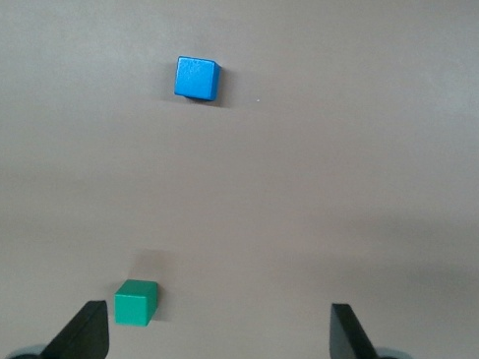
How should I move, left or right, to get my gripper in line with the blue cube at pixel (197, 79)? Use a full sentence.
Relative to the end effector, the blue cube at pixel (197, 79) falls on the left.
How should I move, left or right, to get my gripper in line with the green cube at pixel (136, 303)? Use a full sentence.
Relative to the end effector, the green cube at pixel (136, 303) falls on the left.
How far away along the pointing direction is the blue cube at pixel (197, 79) from the gripper fingertips? Use a full sentence.
The blue cube at pixel (197, 79) lies ahead of the gripper tips, along the gripper axis, by 35.0 cm.
How far does the hand have to reach forward to get level with the green cube at pixel (136, 303)? Use a full sentence.
The remaining forward travel before the fingers are even with the green cube at pixel (136, 303) is 37.4 cm.
Is the blue cube at pixel (197, 79) higher or lower than the gripper's aim point in the wrist camera, and by what distance? Use a full sentence.
According to the wrist camera, the blue cube at pixel (197, 79) sits relative to the claw's center line at 14.4 cm up.
